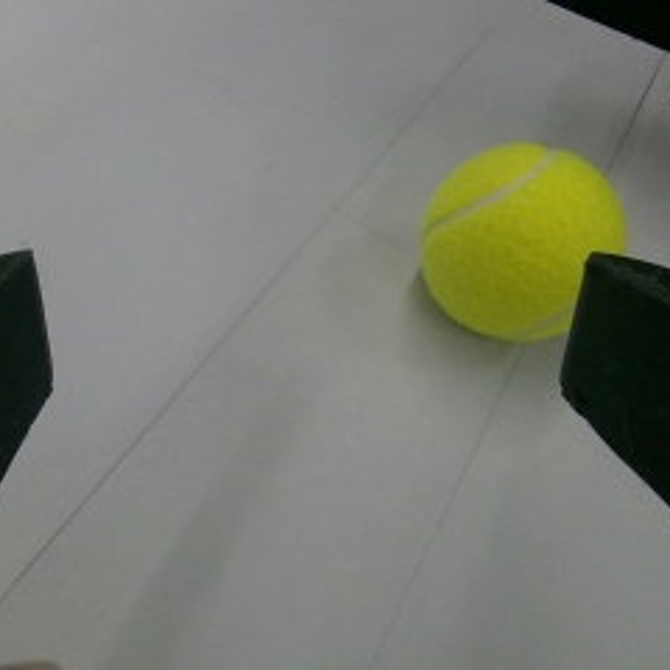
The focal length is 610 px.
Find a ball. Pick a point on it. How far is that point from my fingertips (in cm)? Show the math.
Where the fingertips would meet: pixel (294, 309), depth ≈ 10.8 cm
Ball: pixel (523, 241), depth ≈ 18.5 cm
Ahead = object depth - fingertip depth = 18.5 - 10.8 = 7.7 cm
Right of the fingertips ≈ 7.3 cm
Down from the fingertips ≈ -2.4 cm
Straight-line distance = √(ahead² + right² + down²) = √(7.7² + 7.3² + (-2.4)²) = 10.9 cm
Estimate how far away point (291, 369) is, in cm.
21.1
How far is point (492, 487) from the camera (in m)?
0.199
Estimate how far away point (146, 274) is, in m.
0.223
